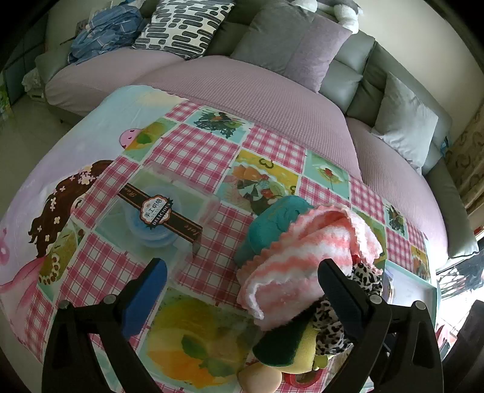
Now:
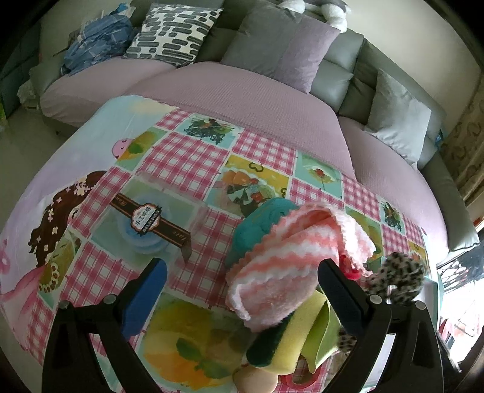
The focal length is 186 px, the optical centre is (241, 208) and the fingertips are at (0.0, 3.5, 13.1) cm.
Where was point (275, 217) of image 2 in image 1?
[290, 215]
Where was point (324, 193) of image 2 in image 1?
[332, 193]
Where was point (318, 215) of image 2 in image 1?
[332, 215]
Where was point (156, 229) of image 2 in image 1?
[166, 223]
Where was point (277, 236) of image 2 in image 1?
[294, 235]
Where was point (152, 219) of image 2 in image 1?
[163, 212]
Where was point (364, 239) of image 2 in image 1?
[372, 241]
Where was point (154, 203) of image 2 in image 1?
[164, 196]
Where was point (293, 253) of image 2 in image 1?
[312, 254]
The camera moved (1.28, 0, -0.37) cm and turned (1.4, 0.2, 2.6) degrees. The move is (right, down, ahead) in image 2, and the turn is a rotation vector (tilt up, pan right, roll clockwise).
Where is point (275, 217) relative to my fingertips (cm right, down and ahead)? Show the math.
Same point in image 1: (290, 215)
Lens distortion: small
Without the rotation = (290, 215) rotated by (-1.4, -0.2, -2.6) degrees = (290, 217)
Parallax in x = 290 - 275 = 15 px
Pixels from centre = 290 - 241 = 49 px
Depth = (focal length × move right - pixels from centre × move ahead) / parallax = (186 × 1.28 - 49 × (-0.37)) / 15 = (238.08 - (-18.13)) / 15 = 256.21 / 15 = 17.1 cm
Right of the camera = (x - centre x) × depth / focal length = (275 - 241) × 17.1 / 186 = 3.1 cm
Down from the camera = (y - centre y) × depth / focal length = (217 - 208) × 17.1 / 186 = 0.8 cm
From the fingertips = (right, down, depth) - fingertips = (3.1, 0.8, 17.1) - (0.0, 3.5, 13.1) = (3.1, -2.7, 4.0) cm
Between the fingers? no
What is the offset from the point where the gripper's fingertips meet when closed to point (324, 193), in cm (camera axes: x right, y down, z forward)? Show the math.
Same point in image 1: (332, 193)
Lens distortion: small
Without the rotation = (332, 193) rotated by (-1.4, -0.2, -2.6) degrees = (330, 194)
Parallax in x = 330 - 324 = 6 px, too small to triangulate
Depth by eye ≈ 33.1 cm
Right of the camera ≈ 16.0 cm
Down from the camera ≈ -2.8 cm
From the fingertips = (right, down, depth) - fingertips = (16.0, -2.8, 33.1) - (0.0, 3.5, 13.1) = (16.0, -6.3, 20.0) cm
Between the fingers? no
